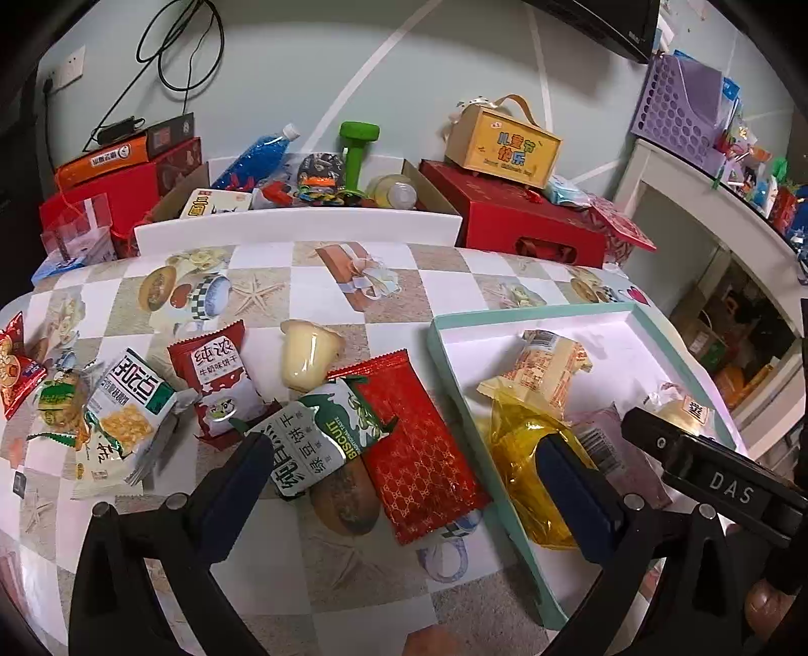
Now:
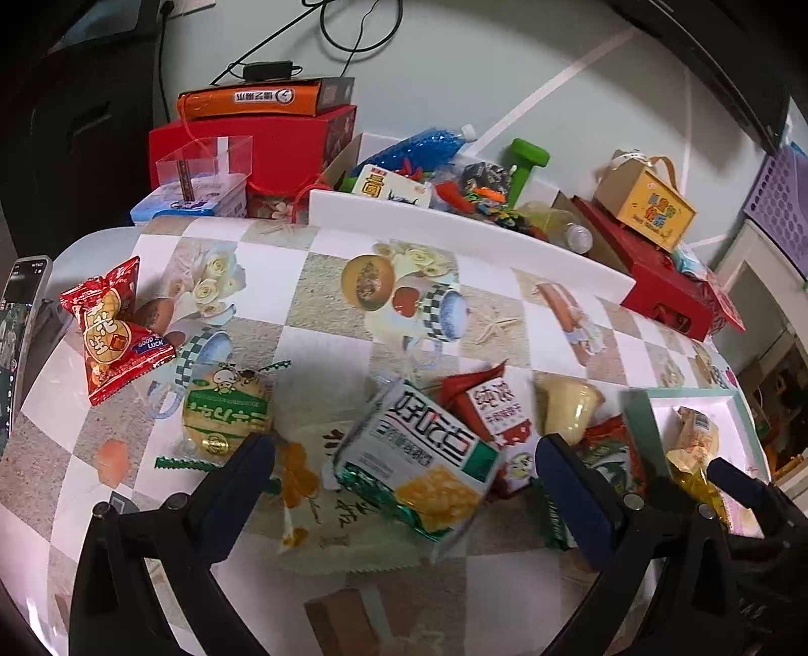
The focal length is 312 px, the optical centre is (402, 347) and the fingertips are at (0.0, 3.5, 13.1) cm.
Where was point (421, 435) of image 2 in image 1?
[124, 383]
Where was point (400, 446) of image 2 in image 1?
[110, 392]
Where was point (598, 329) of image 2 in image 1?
[393, 273]
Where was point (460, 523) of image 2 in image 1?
[138, 446]
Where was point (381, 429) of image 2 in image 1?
[103, 382]
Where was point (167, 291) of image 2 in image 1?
[46, 332]
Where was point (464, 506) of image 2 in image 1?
[138, 433]
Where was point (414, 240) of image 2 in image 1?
[209, 244]
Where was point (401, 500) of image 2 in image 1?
[104, 429]
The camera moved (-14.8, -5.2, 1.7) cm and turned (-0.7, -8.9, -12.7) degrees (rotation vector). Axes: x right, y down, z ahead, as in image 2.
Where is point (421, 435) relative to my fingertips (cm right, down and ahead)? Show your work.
In image 1: (124, 383)
Lens distortion: too large to triangulate
Depth ≈ 13.1 cm
Right of the camera = (x - centre x) * depth / focal length = (421 - 402) * 13.1 / 312 = 0.8 cm
Down from the camera = (y - centre y) * depth / focal length = (435 - 347) * 13.1 / 312 = 3.7 cm
From the fingertips = (right, down, depth) - fingertips = (0.8, 3.7, 13.1) - (0.0, 3.5, 13.1) = (0.8, 0.2, 0.0) cm
Is that point where the fingertips would close? yes
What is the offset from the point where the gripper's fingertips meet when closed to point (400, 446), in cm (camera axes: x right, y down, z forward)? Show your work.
In image 1: (110, 392)
Lens distortion: too large to triangulate
Depth ≈ 12.5 cm
Right of the camera = (x - centre x) * depth / focal length = (400 - 402) * 12.5 / 312 = -0.1 cm
Down from the camera = (y - centre y) * depth / focal length = (446 - 347) * 12.5 / 312 = 4.0 cm
From the fingertips = (right, down, depth) - fingertips = (-0.1, 4.0, 12.5) - (0.0, 3.5, 13.1) = (-0.1, 0.5, -0.6) cm
Is that point where the fingertips would close? yes
